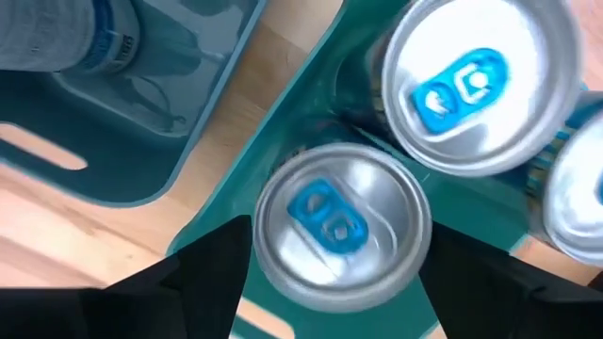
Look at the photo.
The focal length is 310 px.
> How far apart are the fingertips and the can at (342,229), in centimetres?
1.8 cm.
